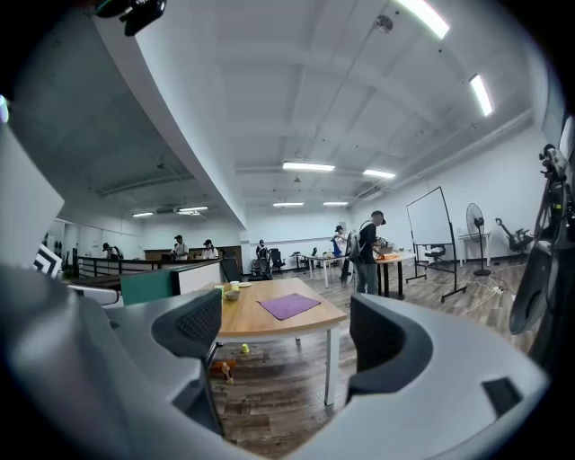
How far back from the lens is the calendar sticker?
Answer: I'd need a view that shows the calendar sticker, and this one doesn't.
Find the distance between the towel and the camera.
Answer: 0.74 m
